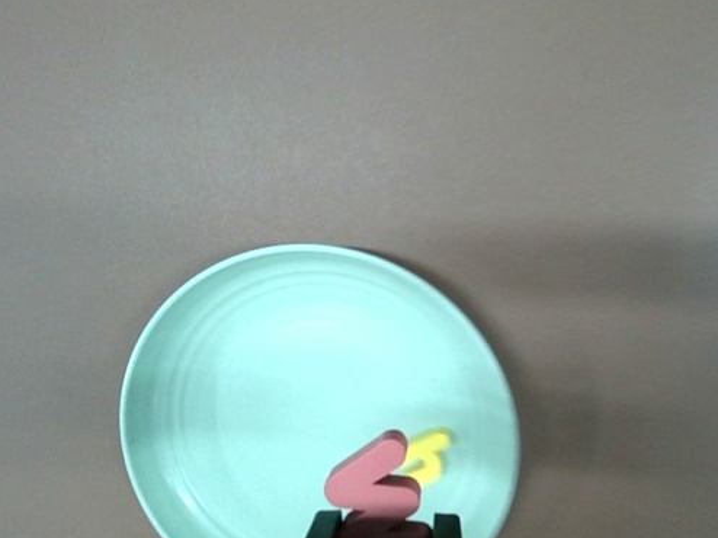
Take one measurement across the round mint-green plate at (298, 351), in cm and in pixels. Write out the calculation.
True size ≈ 19.5 cm
Edge pixels: (122, 432), (509, 390)
Apparent size = sqrt((509 - 122)^2 + (432 - 390)^2) = 389 px
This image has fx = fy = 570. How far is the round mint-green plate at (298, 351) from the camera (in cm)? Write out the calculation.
Depth = focal length * true size / apparent size = 570 * 19.5 / 389 = 28.6 cm
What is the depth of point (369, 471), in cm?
14.7
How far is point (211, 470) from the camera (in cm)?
30.7
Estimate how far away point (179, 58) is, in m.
0.265
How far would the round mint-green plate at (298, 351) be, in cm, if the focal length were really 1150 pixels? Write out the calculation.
Depth = focal length * true size / apparent size = 1150 * 19.5 / 389 = 57.6 cm
